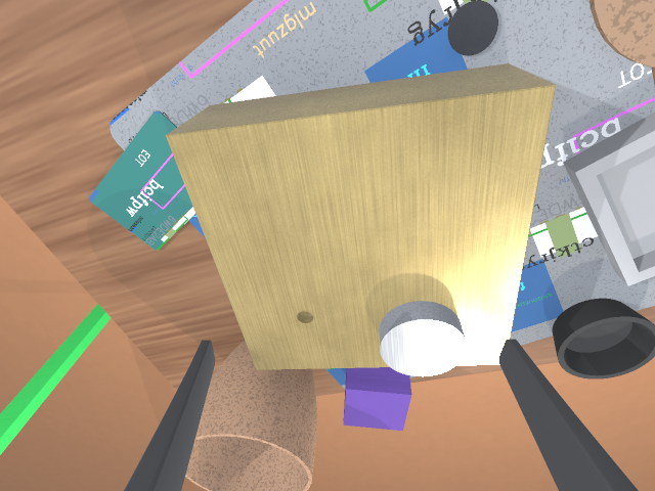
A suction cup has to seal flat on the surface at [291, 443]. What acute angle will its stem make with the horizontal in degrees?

0

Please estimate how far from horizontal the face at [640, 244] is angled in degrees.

0

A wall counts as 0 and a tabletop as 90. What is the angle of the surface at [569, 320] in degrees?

14

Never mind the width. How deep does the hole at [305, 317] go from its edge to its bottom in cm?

0.5

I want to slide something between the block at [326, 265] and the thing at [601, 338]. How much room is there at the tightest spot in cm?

5.1

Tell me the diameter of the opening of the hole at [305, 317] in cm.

1.0

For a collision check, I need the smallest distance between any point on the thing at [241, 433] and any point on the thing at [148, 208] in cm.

9.6

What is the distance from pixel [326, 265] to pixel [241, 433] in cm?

11.7

